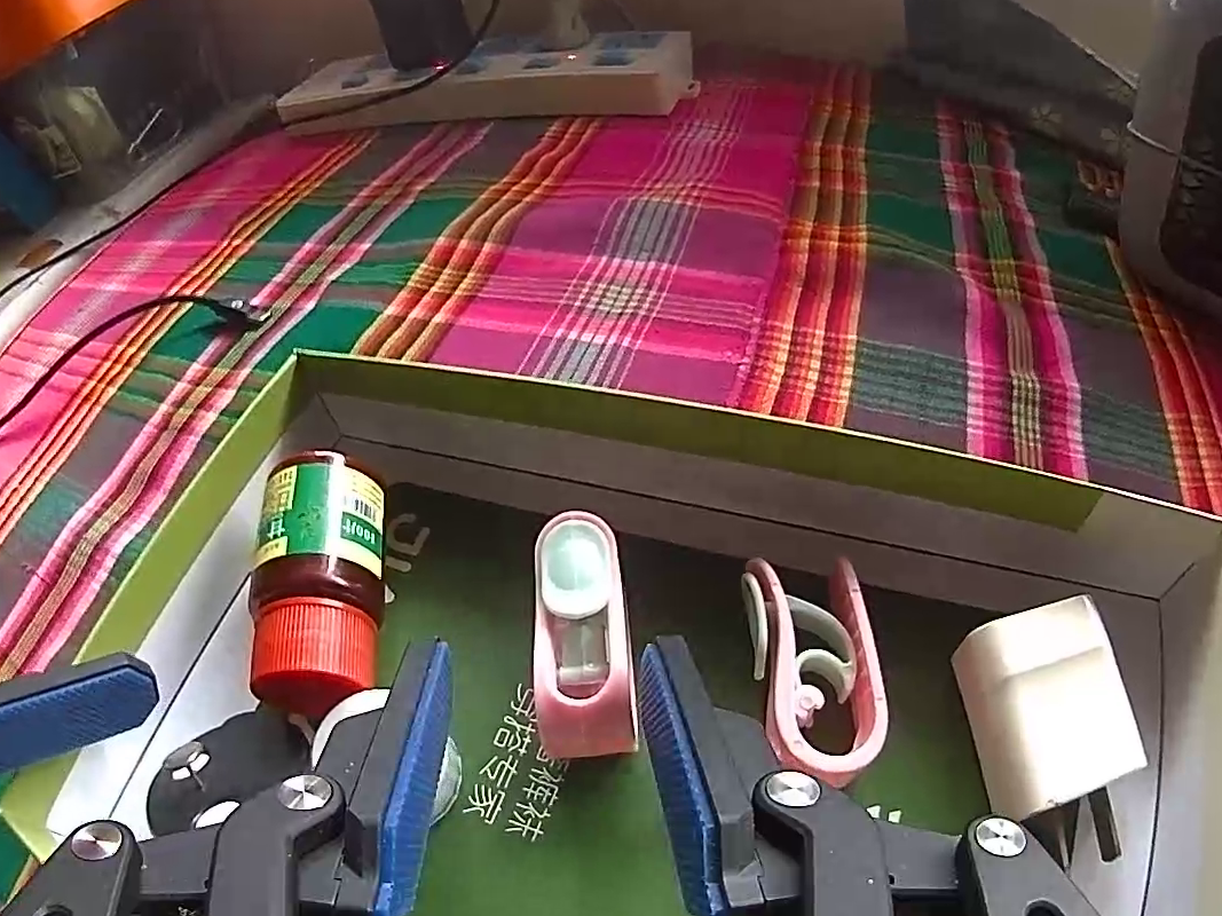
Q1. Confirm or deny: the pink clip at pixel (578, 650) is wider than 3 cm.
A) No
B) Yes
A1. A

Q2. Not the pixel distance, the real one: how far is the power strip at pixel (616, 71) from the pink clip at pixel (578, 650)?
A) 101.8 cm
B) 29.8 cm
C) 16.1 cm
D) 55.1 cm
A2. B

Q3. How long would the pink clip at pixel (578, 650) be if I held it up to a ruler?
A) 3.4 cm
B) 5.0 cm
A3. B

